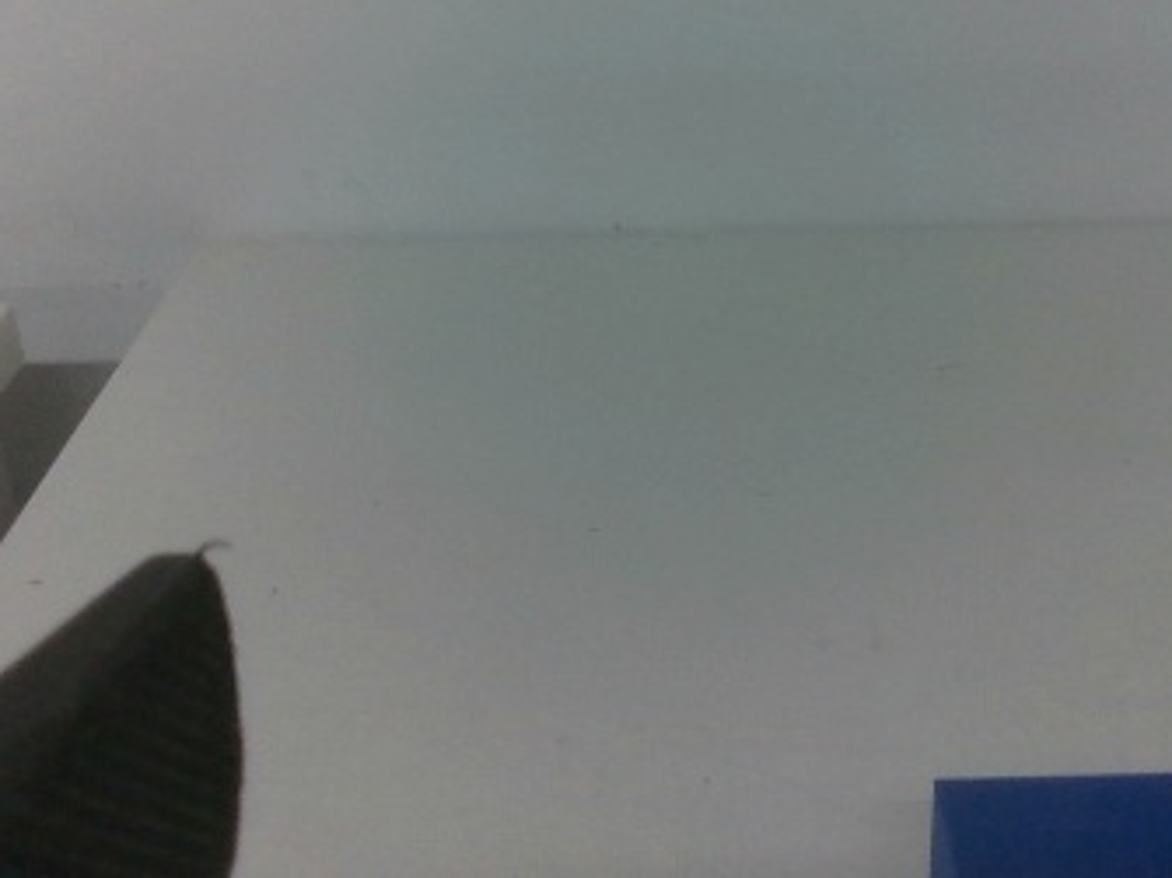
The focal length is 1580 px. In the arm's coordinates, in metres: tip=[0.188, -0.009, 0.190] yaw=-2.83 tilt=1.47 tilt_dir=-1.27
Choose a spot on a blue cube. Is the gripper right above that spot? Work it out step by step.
Blue cube: pixel (1065, 823)
Going straight down, the gripper lands: below the picture
Gap right in the picture ≈ 0.074 m
Gap up in the picture ≈ 0.126 m
Picture right, in the arm's axes = (cos(yaw), sin(yaw)) = (cos(-2.83), sin(-2.83)) = (-0.952, -0.307)
Picture up, in the arm's axes = (-sin(yaw), cos(yaw)) = (0.307, -0.952)
Move = gap right × picture right + gap up × picture up = 0.074 × (-0.952, -0.307) + 0.126 × (0.307, -0.952) = (-0.032, -0.143) m
New position = tip + move = (0.188, -0.009) + (-0.032, -0.143) = (0.156, -0.152) m
Length of the move = √((-0.032)² + (-0.143)²) = 0.147 m
Lined up (within 0.02 m)? 0.147 ≥ 0.02, so no
